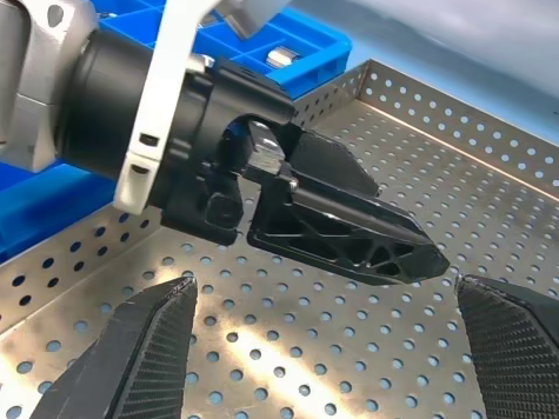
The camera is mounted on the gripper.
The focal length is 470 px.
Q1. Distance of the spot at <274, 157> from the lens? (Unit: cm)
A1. 13.4 cm.

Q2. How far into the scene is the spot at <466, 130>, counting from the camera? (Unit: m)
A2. 0.425 m.

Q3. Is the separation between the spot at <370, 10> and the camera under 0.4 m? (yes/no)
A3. No.

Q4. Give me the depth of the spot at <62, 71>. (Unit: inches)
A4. 5.2 in.

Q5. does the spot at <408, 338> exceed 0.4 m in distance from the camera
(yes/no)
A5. No.

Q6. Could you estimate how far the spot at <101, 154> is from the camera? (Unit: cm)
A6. 14.7 cm.

